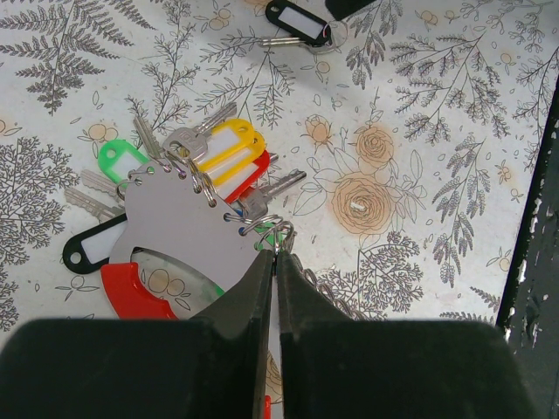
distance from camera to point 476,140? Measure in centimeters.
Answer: 23.7
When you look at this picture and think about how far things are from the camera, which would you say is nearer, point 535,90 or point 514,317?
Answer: point 514,317
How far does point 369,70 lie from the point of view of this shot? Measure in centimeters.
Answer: 23.5
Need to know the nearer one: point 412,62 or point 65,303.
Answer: point 65,303
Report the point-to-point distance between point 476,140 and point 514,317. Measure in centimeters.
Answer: 12.0
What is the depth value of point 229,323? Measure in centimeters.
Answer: 7.3
